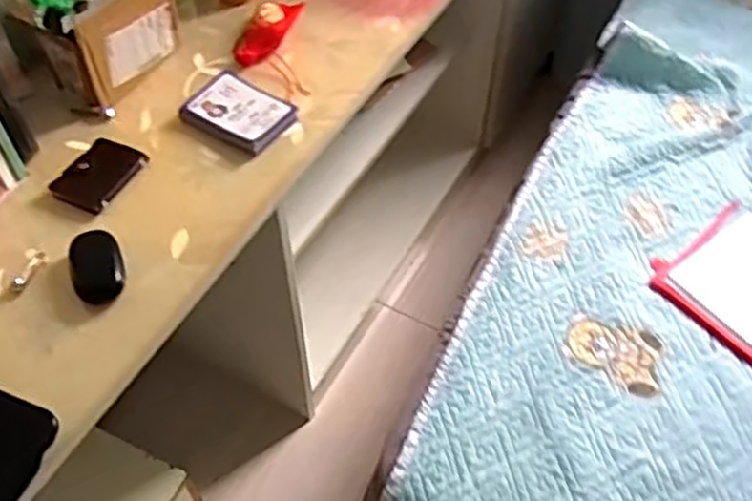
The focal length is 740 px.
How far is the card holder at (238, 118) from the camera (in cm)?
99.5
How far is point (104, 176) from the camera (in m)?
0.92
